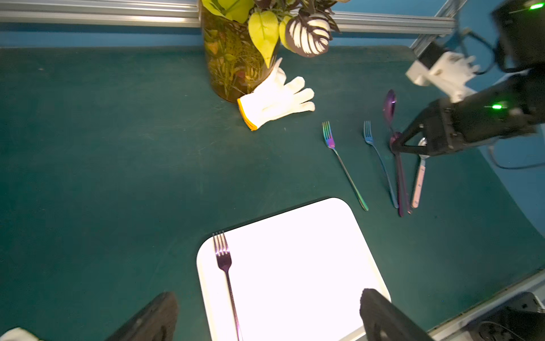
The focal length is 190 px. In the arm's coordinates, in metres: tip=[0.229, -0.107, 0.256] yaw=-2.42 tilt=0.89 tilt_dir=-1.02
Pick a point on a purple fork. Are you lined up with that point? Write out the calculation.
Purple fork: at (222, 251)
Going straight down, the gripper lands at: (238, 276)
Gap right in the image ≈ -0.029 m
Gap up in the image ≈ 0.035 m
Image right, in the arm's axes = (cos(yaw), sin(yaw)) = (cos(-2.42), sin(-2.42)) = (-0.751, -0.661)
Image up, in the arm's axes = (-sin(yaw), cos(yaw)) = (0.661, -0.751)
Move = gap right · image right + gap up · image up = -0.029 · (-0.751, -0.661) + 0.035 · (0.661, -0.751) = (0.045, -0.007) m
Goal = tip + move = (0.229, -0.107) + (0.045, -0.007) = (0.274, -0.114) m
Length of the move = √(0.045² + (-0.007)²) = 0.046 m
Lined up (within 0.02 m)? 0.046 ≥ 0.02, so no
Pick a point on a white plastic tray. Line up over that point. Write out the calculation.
White plastic tray: at (303, 268)
Going straight down, the gripper lands at: (238, 276)
Gap right in the image ≈ 0.115 m
Gap up in the image ≈ 0.012 m
Image right, in the arm's axes = (cos(yaw), sin(yaw)) = (cos(-2.42), sin(-2.42)) = (-0.751, -0.661)
Image up, in the arm's axes = (-sin(yaw), cos(yaw)) = (0.661, -0.751)
Move = gap right · image right + gap up · image up = 0.115 · (-0.751, -0.661) + 0.012 · (0.661, -0.751) = (-0.078, -0.085) m
Goal = tip + move = (0.229, -0.107) + (-0.078, -0.085) = (0.151, -0.192) m
Length of the move = √((-0.078)² + (-0.085)²) = 0.115 m
Lined up before moving (within 0.02 m)? 0.115 ≥ 0.02, so no
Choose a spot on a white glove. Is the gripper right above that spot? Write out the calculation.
White glove: at (275, 100)
Going straight down, the gripper lands at: (238, 276)
Gap right in the image ≈ 0.060 m
Gap up in the image ≈ 0.339 m
Image right, in the arm's axes = (cos(yaw), sin(yaw)) = (cos(-2.42), sin(-2.42)) = (-0.751, -0.661)
Image up, in the arm's axes = (-sin(yaw), cos(yaw)) = (0.661, -0.751)
Move = gap right · image right + gap up · image up = 0.060 · (-0.751, -0.661) + 0.339 · (0.661, -0.751) = (0.179, -0.294) m
Goal = tip + move = (0.229, -0.107) + (0.179, -0.294) = (0.408, -0.401) m
Length of the move = √(0.179² + (-0.294)²) = 0.344 m
Lined up (within 0.02 m)? 0.344 ≥ 0.02, so no
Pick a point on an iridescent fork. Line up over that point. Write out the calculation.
Iridescent fork: at (328, 136)
Going straight down, the gripper lands at: (238, 276)
Gap right in the image ≈ 0.191 m
Gap up in the image ≈ 0.277 m
Image right, in the arm's axes = (cos(yaw), sin(yaw)) = (cos(-2.42), sin(-2.42)) = (-0.751, -0.661)
Image up, in the arm's axes = (-sin(yaw), cos(yaw)) = (0.661, -0.751)
Move = gap right · image right + gap up · image up = 0.191 · (-0.751, -0.661) + 0.277 · (0.661, -0.751) = (0.040, -0.334) m
Goal = tip + move = (0.229, -0.107) + (0.040, -0.334) = (0.269, -0.441) m
Length of the move = √(0.040² + (-0.334)²) = 0.336 m
Lined up before moving (within 0.02 m)? 0.336 ≥ 0.02, so no
